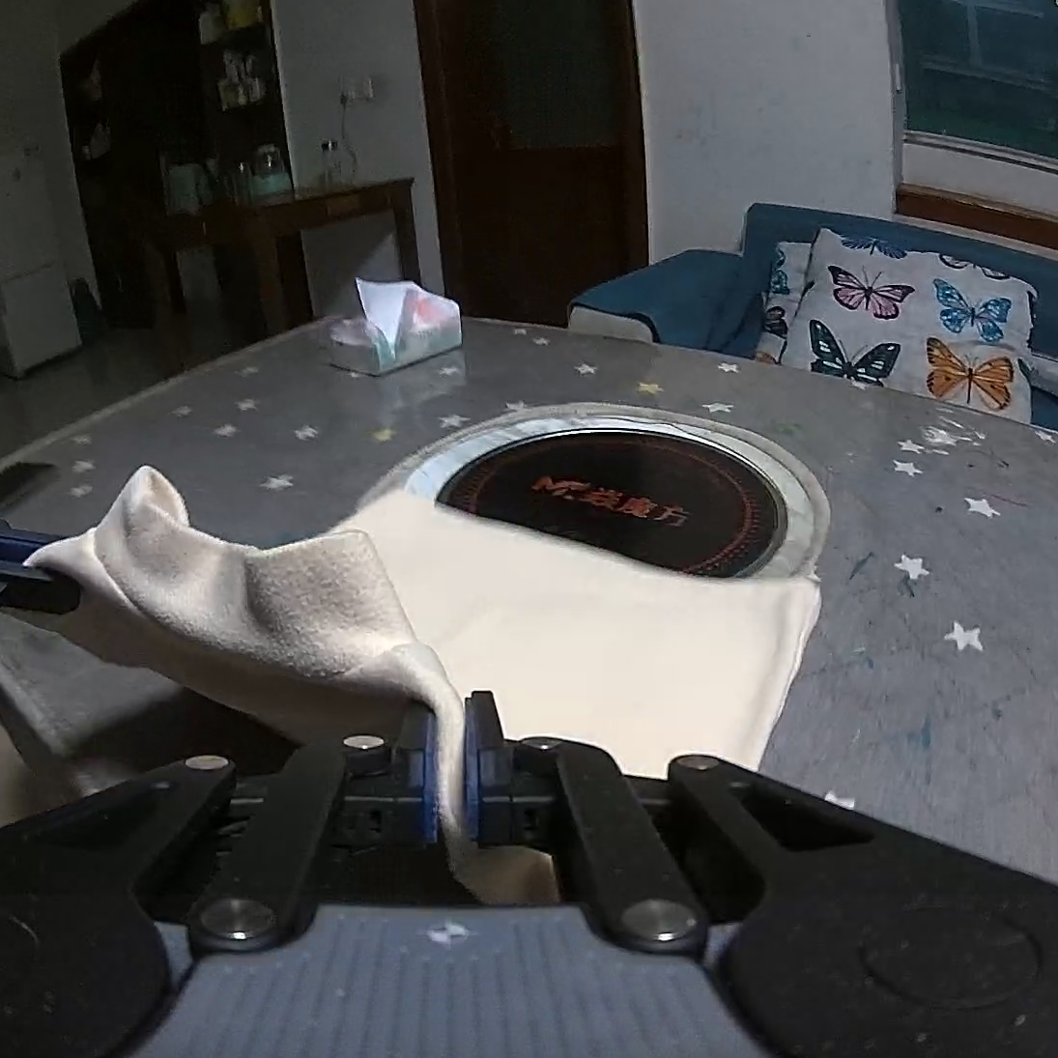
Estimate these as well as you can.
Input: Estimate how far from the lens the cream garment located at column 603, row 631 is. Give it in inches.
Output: 13.9 in
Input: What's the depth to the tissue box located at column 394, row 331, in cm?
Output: 72.8 cm
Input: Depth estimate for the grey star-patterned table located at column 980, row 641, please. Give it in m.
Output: 0.305 m
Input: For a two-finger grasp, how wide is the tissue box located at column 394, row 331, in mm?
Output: 142 mm
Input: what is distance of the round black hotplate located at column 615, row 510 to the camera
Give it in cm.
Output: 46.9 cm
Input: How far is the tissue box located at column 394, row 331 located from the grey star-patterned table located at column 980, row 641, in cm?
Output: 60.6 cm
